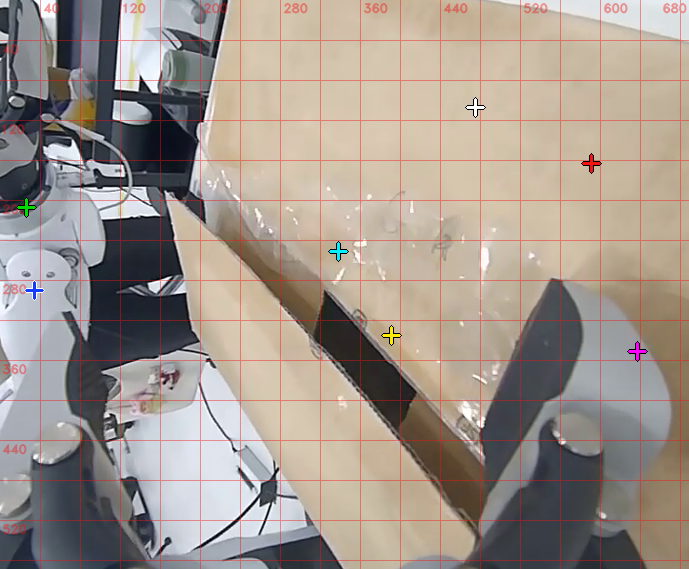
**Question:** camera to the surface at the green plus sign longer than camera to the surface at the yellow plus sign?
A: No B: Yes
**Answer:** B

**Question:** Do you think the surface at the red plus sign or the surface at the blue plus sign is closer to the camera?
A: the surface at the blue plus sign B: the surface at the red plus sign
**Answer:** B

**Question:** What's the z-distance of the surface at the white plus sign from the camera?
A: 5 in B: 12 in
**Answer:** A

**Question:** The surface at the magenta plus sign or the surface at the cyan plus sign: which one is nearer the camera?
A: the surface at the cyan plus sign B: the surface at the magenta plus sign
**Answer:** B

